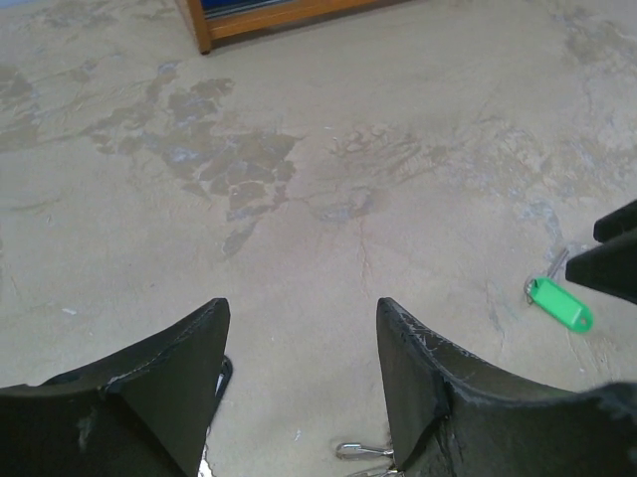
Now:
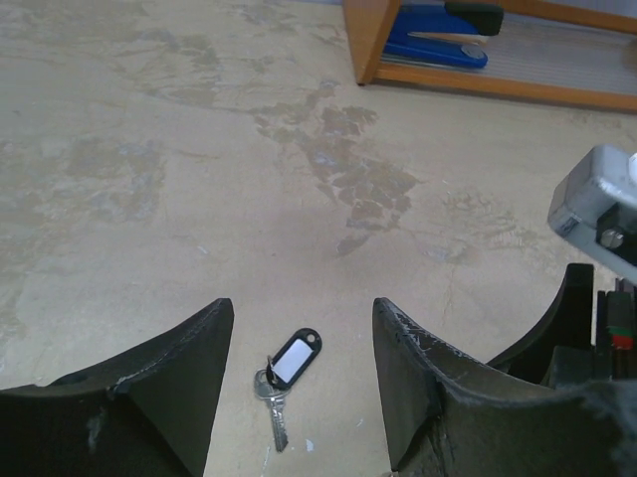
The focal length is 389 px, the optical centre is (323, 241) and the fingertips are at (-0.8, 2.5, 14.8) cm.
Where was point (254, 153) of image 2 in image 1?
[100, 178]
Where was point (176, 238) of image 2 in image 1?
[34, 309]
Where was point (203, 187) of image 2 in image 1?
[51, 239]
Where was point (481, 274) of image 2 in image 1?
[394, 216]
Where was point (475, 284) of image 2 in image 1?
[390, 230]
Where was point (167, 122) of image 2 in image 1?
out of view
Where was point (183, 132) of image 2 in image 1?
[11, 185]
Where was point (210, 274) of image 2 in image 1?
[85, 336]
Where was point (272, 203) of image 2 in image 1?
[135, 227]
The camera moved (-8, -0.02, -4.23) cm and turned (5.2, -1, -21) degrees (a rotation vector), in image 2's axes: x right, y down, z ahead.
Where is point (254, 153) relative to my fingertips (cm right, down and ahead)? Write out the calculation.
In image 1: (100, 178)
Lens distortion: small
With the camera's turn undone = (100, 178) rotated by (-5.2, 1, 21) degrees = (143, 141)
Shift in x = 143 - 254 = -111 px
Pixels from centre = 143 - 323 = -180 px
Depth = (focal length * move right - pixels from centre * move ahead) / shift = (389 * (-8) - (-180) * (-4.23)) / (-111) = (-3112 - 761.4) / (-111) = -3873.4 / (-111) = 34.9 cm
Right of the camera = (x - centre x) * depth / focal length = (254 - 323) * 34.9 / 389 = -6.2 cm
Down from the camera = (y - centre y) * depth / focal length = (153 - 241) * 34.9 / 389 = -7.9 cm
From the fingertips = (right, down, depth) - fingertips = (-6.2, -7.9, 34.9) - (-0.8, 2.5, 14.8) = (-5.4, -10.4, 20.1) cm
Is that point where the fingertips would close? no
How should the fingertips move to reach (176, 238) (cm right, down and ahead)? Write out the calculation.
In image 1: (34, 309)
Lens distortion: small
With the camera's turn undone = (34, 309) rotated by (-5.2, 1, 21) degrees = (31, 237)
Shift in x = 31 - 176 = -145 px
Pixels from centre = 31 - 323 = -292 px
Depth = (focal length * move right - pixels from centre * move ahead) / shift = (389 * (-8) - (-292) * (-4.23)) / (-145) = (-3112 - 1235.16) / (-145) = -4347.16 / (-145) = 30.0 cm
Right of the camera = (x - centre x) * depth / focal length = (176 - 323) * 30.0 / 389 = -11.3 cm
Down from the camera = (y - centre y) * depth / focal length = (238 - 241) * 30.0 / 389 = -0.2 cm
From the fingertips = (right, down, depth) - fingertips = (-11.3, -0.2, 30.0) - (-0.8, 2.5, 14.8) = (-10.5, -2.7, 15.2) cm
Is that point where the fingertips would close? no
